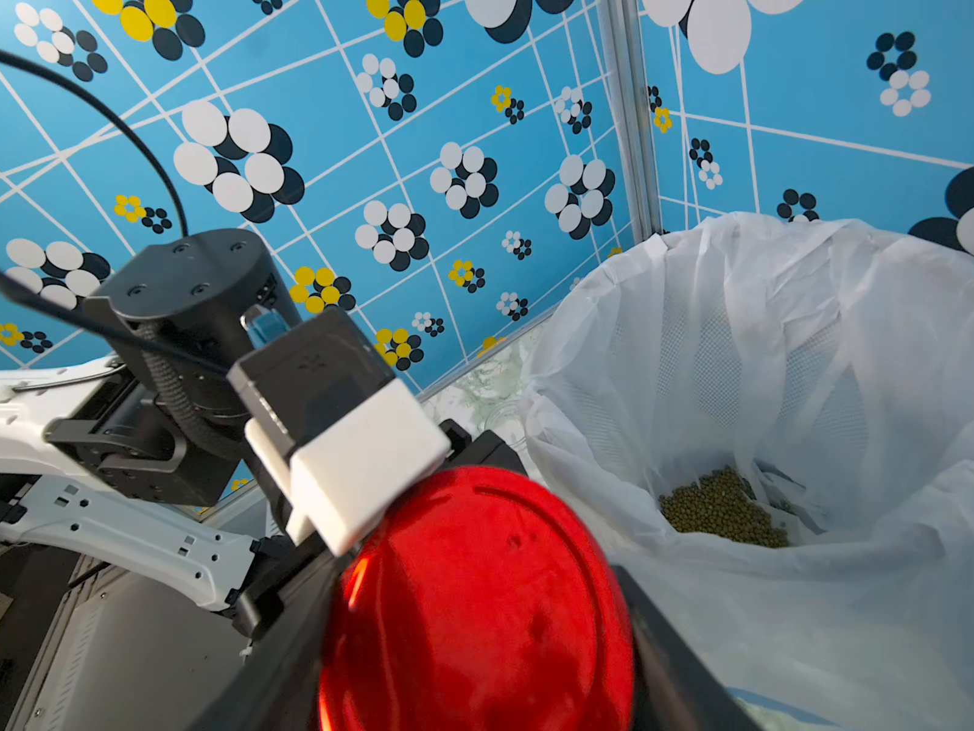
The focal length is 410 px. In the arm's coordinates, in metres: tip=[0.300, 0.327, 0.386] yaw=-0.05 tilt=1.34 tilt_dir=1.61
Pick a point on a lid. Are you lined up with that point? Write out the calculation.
Lid: pixel (484, 608)
Spot straight below the gripper: (461, 590)
Gap right in the image: about 0.012 m
Gap up in the image: about -0.012 m
Image right, in the arm's axes = (cos(yaw), sin(yaw)) = (cos(-0.05), sin(-0.05)) = (0.999, -0.050)
Image up, in the arm's axes = (-sin(yaw), cos(yaw)) = (0.050, 0.999)
Move = gap right * image right + gap up * image up = 0.012 * (0.999, -0.050) + (-0.012) * (0.050, 0.999) = (0.011, -0.013) m
Target = tip + move = (0.300, 0.327) + (0.011, -0.013) = (0.311, 0.314) m
Length of the move = sqrt(0.011^2 + (-0.013)^2) = 0.017 m
Lined up (within 0.02 m)? 0.017 < 0.02, so yes
